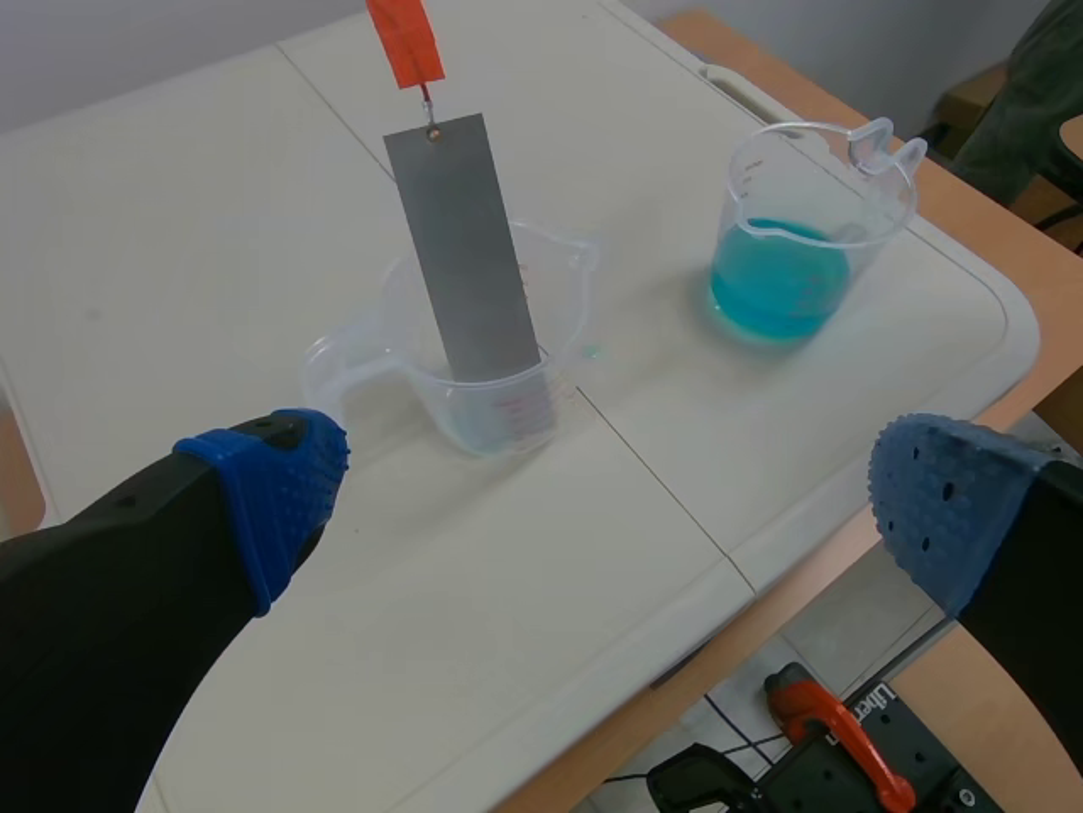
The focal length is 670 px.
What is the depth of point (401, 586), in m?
0.309
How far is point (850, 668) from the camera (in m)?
1.052
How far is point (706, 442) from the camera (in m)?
0.351
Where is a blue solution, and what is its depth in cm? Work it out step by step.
Location: (775, 287)
Opposite edges: (712, 272), (839, 303)
Size in pixels = √((839 - 712)² + (303 - 272)²) = 131 px
Physical size ≈ 7.1 cm
Depth = focal length · physical size / size in pixels = 670 · 7.1 / 131 = 36.3 cm
